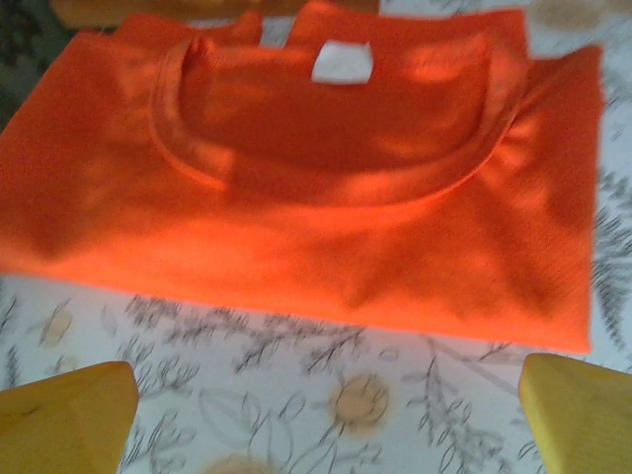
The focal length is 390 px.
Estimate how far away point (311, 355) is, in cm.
14.8
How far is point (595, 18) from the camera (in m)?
0.223
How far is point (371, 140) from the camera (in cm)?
15.2
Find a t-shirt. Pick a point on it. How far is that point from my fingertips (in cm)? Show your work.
Where the fingertips would meet: at (326, 378), depth ≈ 9.4 cm
T-shirt: at (411, 199), depth ≈ 14.0 cm
Ahead = object depth - fingertip depth = 14.0 - 9.4 = 4.6 cm
Right of the fingertips ≈ 3.2 cm
Down from the fingertips ≈ -4.8 cm
Straight-line distance = √(ahead² + right² + down²) = √(4.6² + 3.2² + (-4.8)²) = 7.4 cm
